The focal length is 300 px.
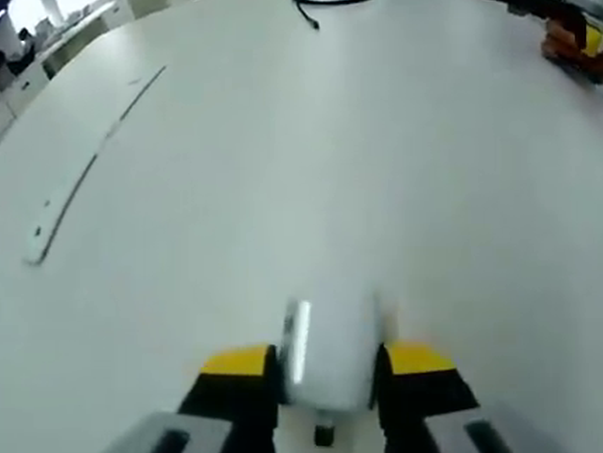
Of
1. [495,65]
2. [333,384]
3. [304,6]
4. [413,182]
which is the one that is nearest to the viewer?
[333,384]

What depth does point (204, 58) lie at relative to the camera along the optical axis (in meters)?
0.320

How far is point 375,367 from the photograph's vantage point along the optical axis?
0.092 meters

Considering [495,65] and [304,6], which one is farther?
[304,6]

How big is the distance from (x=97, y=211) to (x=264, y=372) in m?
0.207

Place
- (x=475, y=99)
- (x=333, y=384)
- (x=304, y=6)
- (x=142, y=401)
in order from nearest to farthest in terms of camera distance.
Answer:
1. (x=333, y=384)
2. (x=142, y=401)
3. (x=475, y=99)
4. (x=304, y=6)

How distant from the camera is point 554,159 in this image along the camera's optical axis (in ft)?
0.521

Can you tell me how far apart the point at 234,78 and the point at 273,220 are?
0.187 meters

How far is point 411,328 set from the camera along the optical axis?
0.128 metres

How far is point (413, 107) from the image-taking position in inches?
8.10

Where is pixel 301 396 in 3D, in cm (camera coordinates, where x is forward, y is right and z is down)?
(8.7, -0.1, 5.7)

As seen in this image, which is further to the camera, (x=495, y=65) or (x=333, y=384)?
(x=495, y=65)

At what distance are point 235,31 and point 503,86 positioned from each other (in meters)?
0.362

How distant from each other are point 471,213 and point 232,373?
0.149 meters

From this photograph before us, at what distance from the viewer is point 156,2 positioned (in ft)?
8.352

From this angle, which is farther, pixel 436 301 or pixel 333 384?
pixel 436 301

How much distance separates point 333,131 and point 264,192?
0.068 metres

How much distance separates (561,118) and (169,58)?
0.491 metres

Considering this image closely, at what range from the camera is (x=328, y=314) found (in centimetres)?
10.0

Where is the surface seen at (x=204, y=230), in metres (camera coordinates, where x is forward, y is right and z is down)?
(0.178, -0.060, 0.003)

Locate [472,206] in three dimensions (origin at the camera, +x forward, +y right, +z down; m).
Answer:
(0.154, 0.101, -0.011)

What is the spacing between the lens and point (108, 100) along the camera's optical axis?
0.324 m

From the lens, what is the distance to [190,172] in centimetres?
20.7
